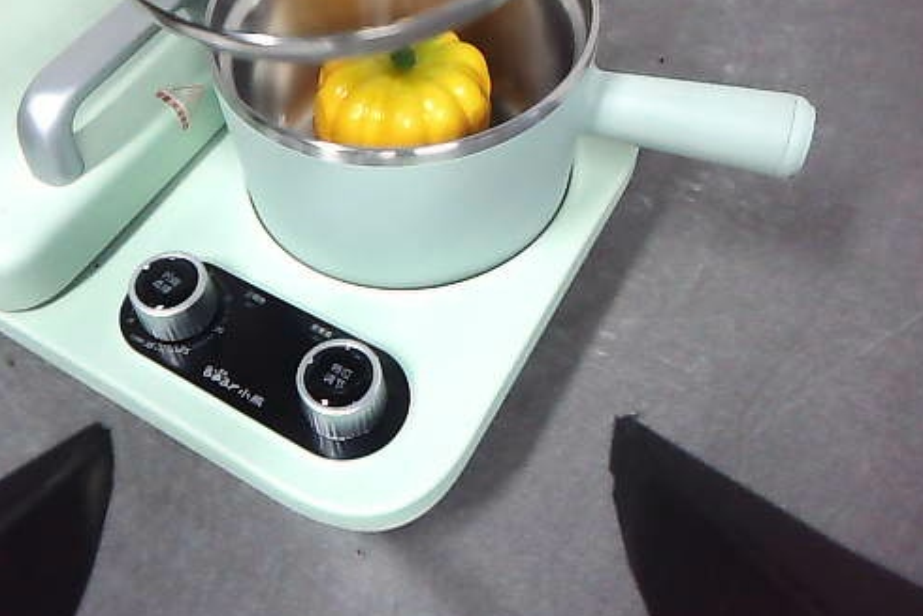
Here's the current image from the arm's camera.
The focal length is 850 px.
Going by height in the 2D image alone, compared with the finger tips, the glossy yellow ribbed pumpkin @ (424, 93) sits higher.
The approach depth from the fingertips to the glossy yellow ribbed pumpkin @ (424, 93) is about 25.2 centimetres.
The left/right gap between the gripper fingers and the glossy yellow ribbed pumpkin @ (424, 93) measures 2.8 centimetres right.
